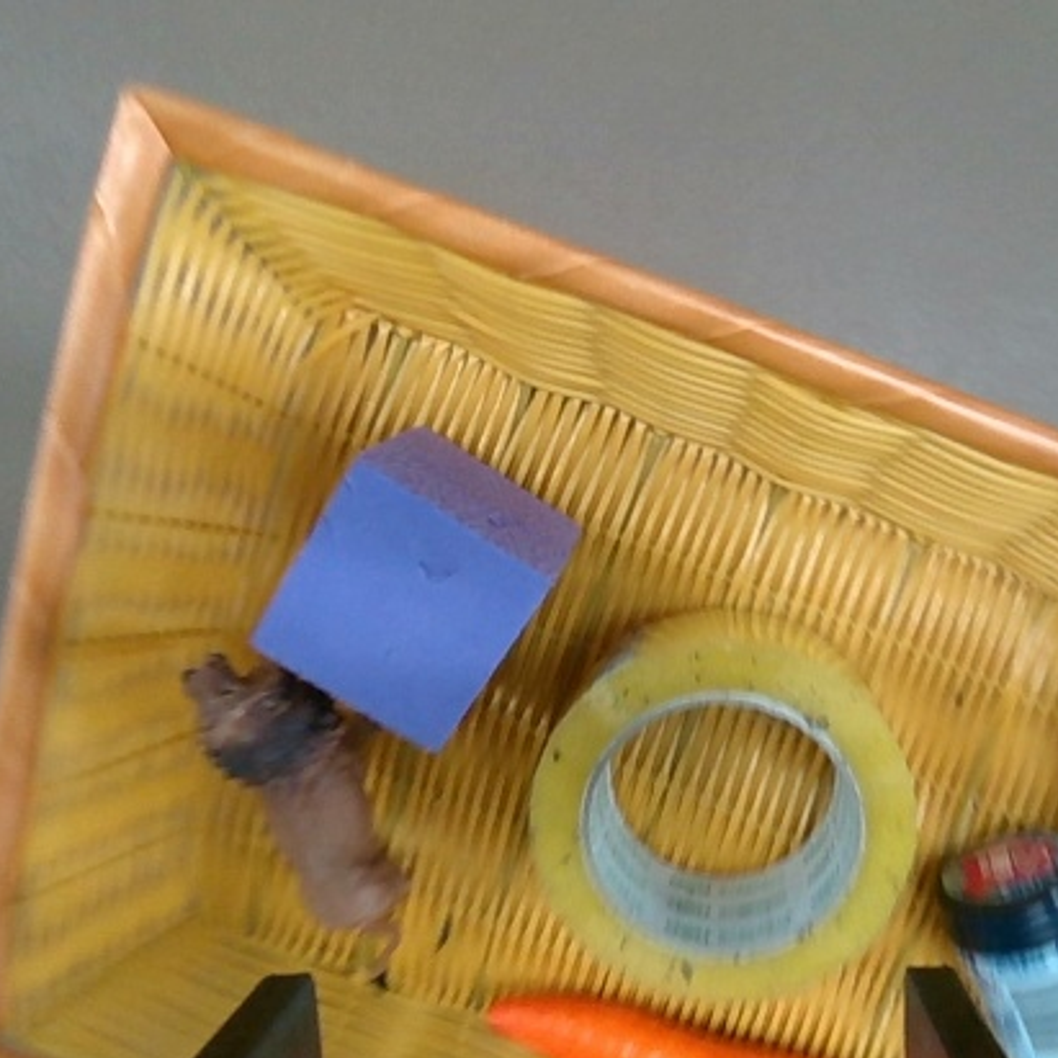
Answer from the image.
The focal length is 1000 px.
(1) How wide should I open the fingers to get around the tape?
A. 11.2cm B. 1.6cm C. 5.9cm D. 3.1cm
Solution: A
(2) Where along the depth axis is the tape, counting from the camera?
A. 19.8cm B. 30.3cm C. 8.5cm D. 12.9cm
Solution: B
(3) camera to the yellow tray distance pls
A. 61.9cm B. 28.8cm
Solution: B
